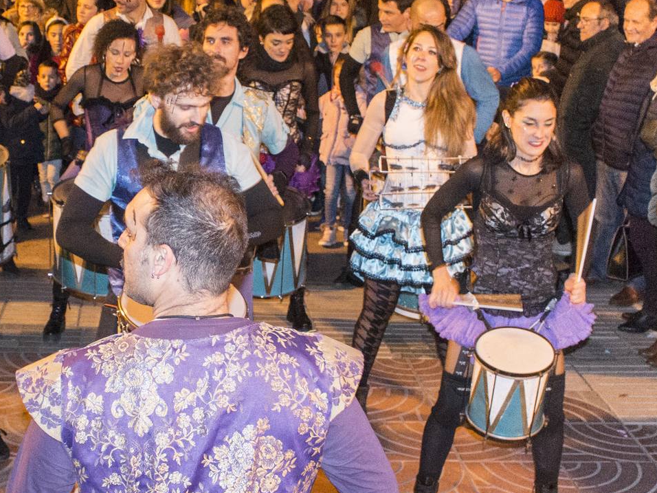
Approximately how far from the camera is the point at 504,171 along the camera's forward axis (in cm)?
553

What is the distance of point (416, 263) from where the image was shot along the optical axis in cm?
639

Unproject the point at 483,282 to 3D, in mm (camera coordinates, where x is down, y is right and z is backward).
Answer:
(153, 661, -5570)

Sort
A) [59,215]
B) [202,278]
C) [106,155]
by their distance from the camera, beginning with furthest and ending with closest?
1. [59,215]
2. [106,155]
3. [202,278]

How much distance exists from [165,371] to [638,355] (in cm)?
603

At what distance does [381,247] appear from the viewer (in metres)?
6.47

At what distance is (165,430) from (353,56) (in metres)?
7.15

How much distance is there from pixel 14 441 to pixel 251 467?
13.6ft

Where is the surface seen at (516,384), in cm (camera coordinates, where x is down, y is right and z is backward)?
(53, 72, -503)

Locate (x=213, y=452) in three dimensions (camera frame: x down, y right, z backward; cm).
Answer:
(41, -23, -256)

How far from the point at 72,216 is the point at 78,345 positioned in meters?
2.98

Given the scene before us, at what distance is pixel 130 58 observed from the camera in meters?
7.31

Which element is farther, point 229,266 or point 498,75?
point 498,75

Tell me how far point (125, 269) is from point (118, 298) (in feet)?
7.96

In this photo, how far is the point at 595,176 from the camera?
9.32 metres

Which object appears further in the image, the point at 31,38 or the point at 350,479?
the point at 31,38

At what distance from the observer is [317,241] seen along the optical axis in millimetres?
10386

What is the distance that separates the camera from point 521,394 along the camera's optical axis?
5054 millimetres

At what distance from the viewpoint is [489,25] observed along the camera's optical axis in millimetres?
10093

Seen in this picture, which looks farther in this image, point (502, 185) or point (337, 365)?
point (502, 185)

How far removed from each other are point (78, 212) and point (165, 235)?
2.51 metres

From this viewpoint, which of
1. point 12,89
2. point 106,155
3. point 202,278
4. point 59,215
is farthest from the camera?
point 12,89

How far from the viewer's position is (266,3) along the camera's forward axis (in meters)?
9.20
